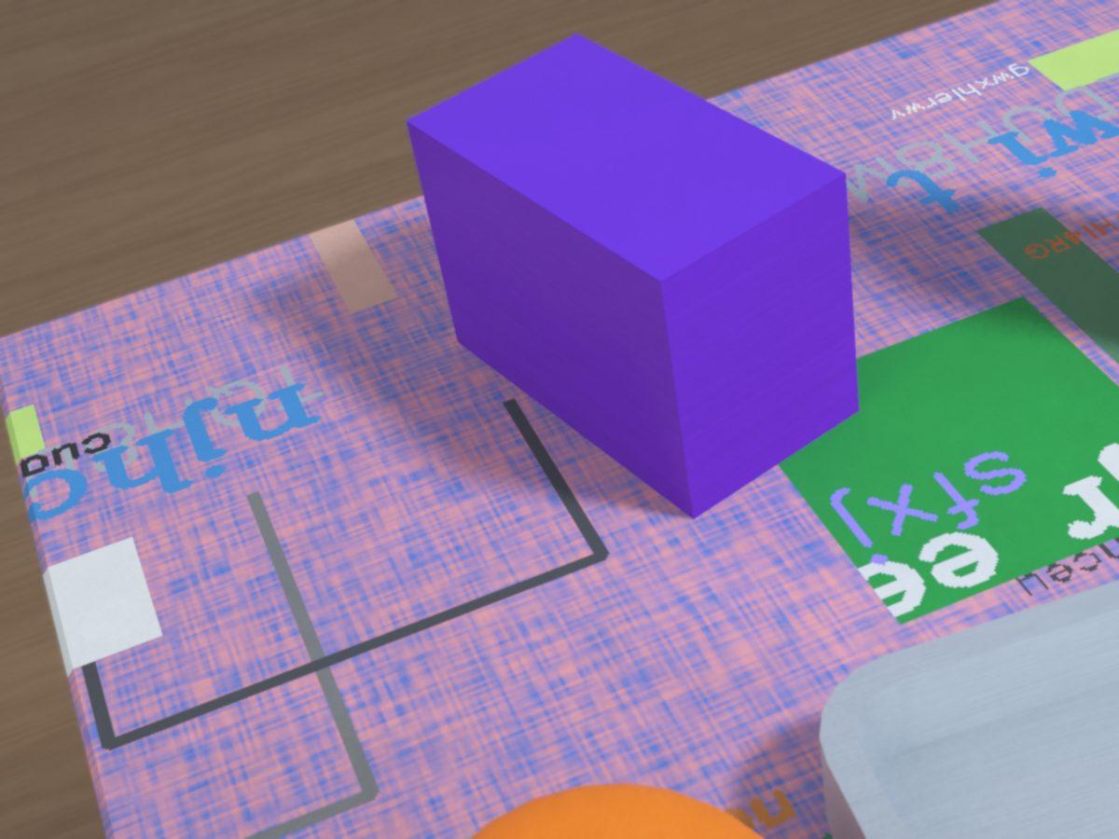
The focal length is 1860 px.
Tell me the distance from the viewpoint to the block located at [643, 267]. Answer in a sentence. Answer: The range from the camera to the block located at [643, 267] is 0.410 metres.
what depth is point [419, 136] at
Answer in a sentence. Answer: The camera sees point [419, 136] at a depth of 0.472 metres.
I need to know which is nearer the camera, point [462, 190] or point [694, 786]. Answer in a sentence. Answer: Looking at point [462, 190] and point [694, 786], what sits nearer the lens is point [694, 786].
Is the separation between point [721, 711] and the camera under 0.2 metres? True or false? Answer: false
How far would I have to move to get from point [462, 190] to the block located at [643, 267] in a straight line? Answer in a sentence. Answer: Point [462, 190] and the block located at [643, 267] are 0.074 metres apart.
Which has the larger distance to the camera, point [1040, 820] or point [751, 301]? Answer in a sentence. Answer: In this photo, of point [1040, 820] and point [751, 301], the more distant one is point [751, 301].
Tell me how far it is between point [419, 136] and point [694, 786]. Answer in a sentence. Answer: Measured point to point, point [419, 136] and point [694, 786] are 0.182 metres apart.
